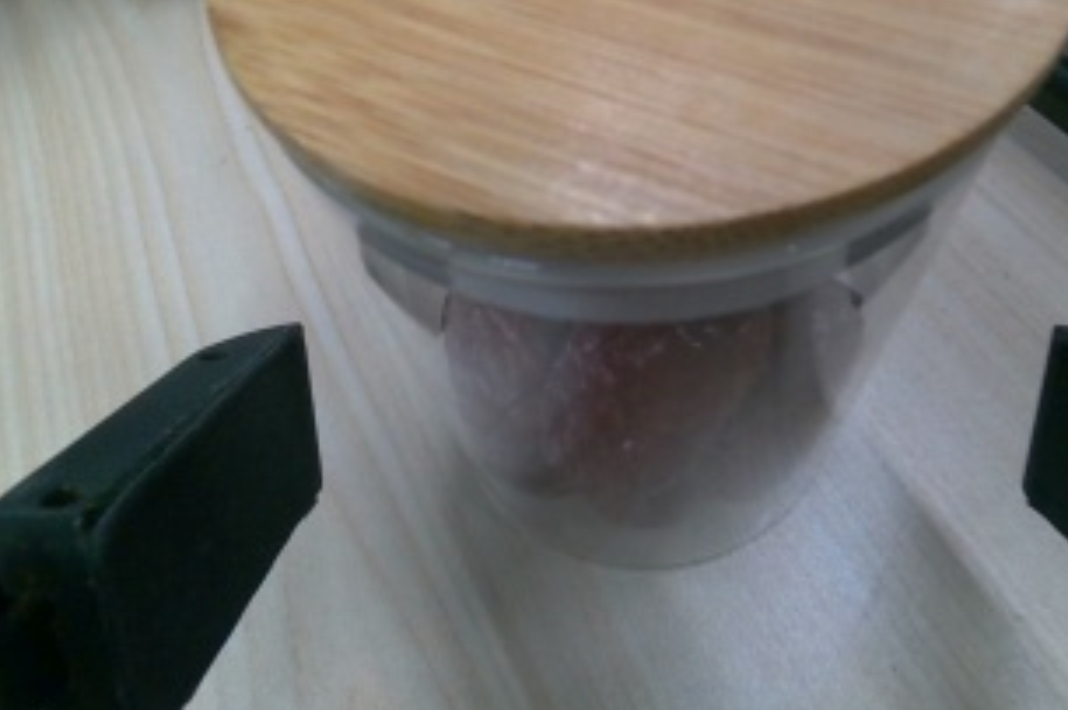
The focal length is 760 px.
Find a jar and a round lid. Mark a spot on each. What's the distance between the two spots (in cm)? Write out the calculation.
Jar: pixel (642, 99), depth: about 4.7 cm
Round lid: pixel (593, 71), depth: about 4.8 cm
Difference across the image: about 0.4 cm
Depth difference = 4.8 - 4.7 = 0.1 cm
Straight-line distance = sqrt(difference across the image^2 + depth difference^2) = sqrt(0.4^2 + 0.1^2) = 0.4 cm
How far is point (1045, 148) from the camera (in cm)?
15.4
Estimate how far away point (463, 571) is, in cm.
11.7
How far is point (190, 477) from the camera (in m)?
0.065
